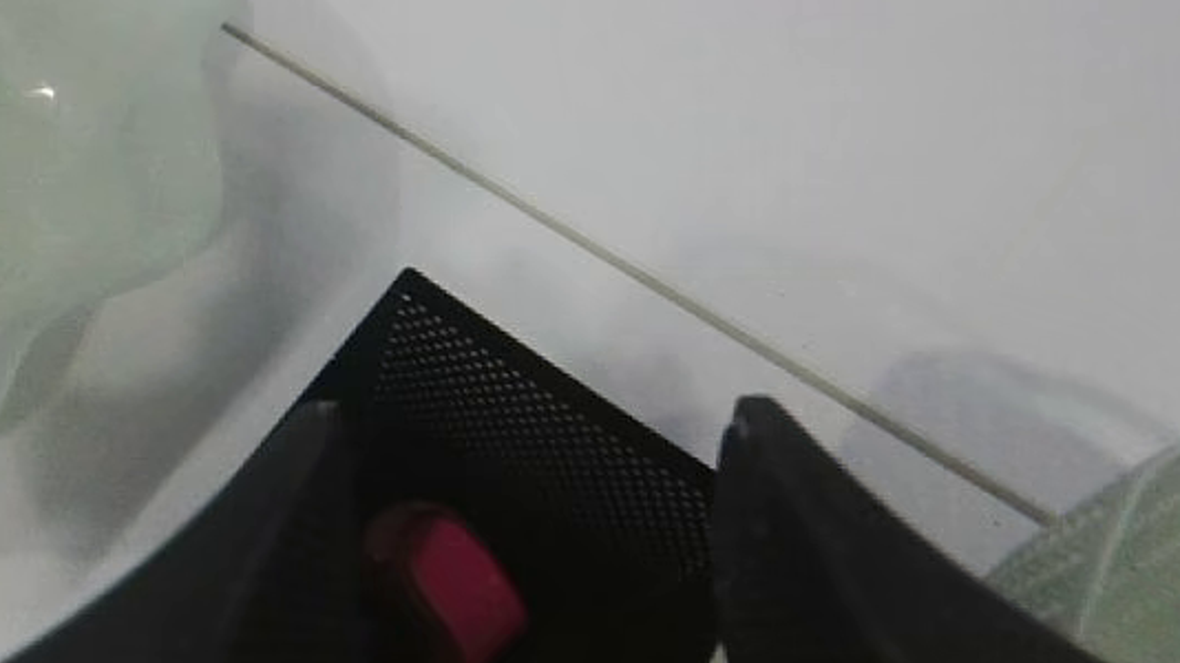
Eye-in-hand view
Determine whether the red pencil sharpener or the pen holder is closer to the camera.
(A) the pen holder (B) the red pencil sharpener
(A)

Quick check: width of the red pencil sharpener?
(A) 0.8 inches (B) 1.5 inches (C) 3.0 inches (D) 5.8 inches
(A)

The length of the red pencil sharpener is what?
(A) 1.4 inches (B) 2.2 inches
(A)

